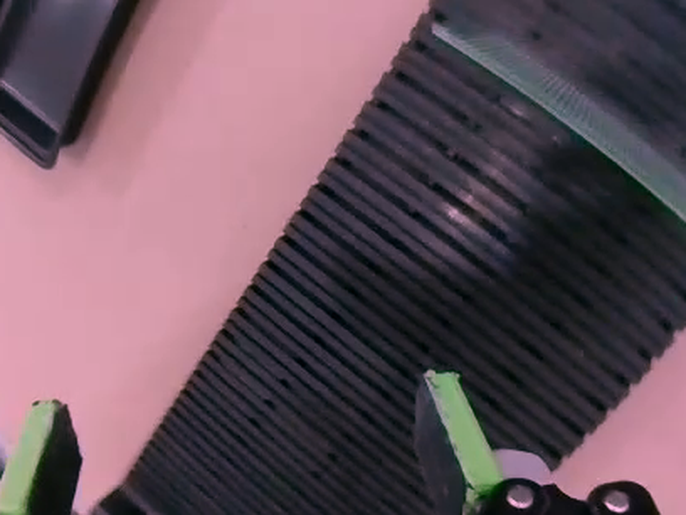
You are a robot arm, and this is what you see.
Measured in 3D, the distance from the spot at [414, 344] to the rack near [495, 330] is 4.0 cm.
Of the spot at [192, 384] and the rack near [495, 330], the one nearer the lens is the rack near [495, 330].
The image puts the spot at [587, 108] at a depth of 24.3 cm.
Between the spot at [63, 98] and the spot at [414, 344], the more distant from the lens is the spot at [63, 98].
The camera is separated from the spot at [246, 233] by 32.6 cm.
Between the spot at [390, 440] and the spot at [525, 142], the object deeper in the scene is the spot at [390, 440].
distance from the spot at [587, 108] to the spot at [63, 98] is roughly 30.3 cm
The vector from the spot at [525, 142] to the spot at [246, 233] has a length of 15.5 cm.
